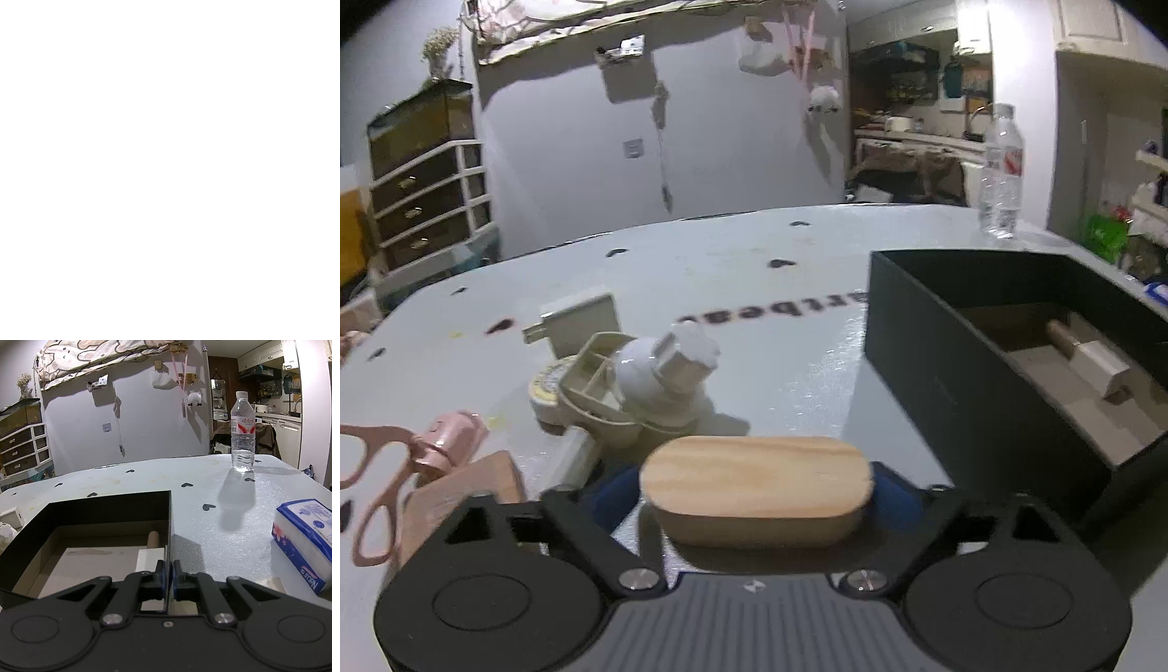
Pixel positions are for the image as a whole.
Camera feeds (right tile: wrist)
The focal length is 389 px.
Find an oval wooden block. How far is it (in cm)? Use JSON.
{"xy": [756, 486], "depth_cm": 13.4}
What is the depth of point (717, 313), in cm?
30.2
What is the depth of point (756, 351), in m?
0.254
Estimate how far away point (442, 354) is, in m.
0.286
